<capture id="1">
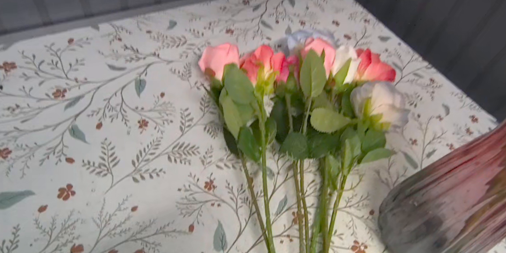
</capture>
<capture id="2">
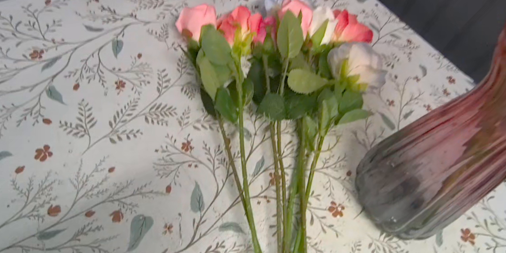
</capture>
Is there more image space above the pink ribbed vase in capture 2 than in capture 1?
No.
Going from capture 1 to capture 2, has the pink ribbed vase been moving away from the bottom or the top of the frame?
The bottom.
